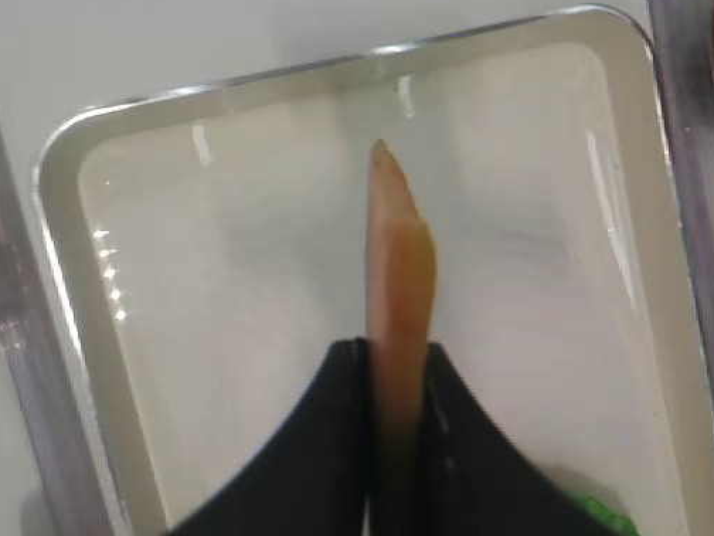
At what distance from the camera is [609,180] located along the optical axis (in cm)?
31.1

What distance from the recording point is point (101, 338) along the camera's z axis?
295 mm

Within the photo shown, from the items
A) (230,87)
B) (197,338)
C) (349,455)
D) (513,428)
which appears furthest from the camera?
(513,428)

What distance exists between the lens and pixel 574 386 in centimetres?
32.3

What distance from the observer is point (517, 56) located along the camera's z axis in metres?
0.299

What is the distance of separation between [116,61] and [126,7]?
0.022 metres

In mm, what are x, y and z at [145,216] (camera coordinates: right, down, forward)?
(-88, -22, 292)

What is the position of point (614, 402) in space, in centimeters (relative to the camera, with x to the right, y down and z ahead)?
(12.0, 6.2, 32.6)

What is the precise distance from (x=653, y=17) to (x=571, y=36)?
0.039 meters

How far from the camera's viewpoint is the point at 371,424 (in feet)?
0.324

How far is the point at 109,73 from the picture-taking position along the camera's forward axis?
28.0cm

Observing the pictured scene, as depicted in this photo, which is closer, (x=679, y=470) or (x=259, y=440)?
(x=259, y=440)

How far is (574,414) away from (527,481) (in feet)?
0.867

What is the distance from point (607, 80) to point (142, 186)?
0.683 ft

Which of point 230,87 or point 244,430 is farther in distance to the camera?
point 244,430

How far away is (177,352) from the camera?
0.301m

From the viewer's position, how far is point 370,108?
0.972 ft

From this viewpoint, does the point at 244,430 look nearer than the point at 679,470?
Yes

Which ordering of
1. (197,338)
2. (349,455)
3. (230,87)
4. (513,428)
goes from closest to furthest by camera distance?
(349,455), (230,87), (197,338), (513,428)

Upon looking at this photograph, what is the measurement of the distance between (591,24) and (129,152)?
0.669 ft

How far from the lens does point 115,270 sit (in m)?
0.294

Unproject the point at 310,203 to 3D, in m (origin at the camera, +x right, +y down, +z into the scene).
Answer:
(-0.020, -0.028, 0.299)

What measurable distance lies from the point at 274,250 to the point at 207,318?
0.131ft
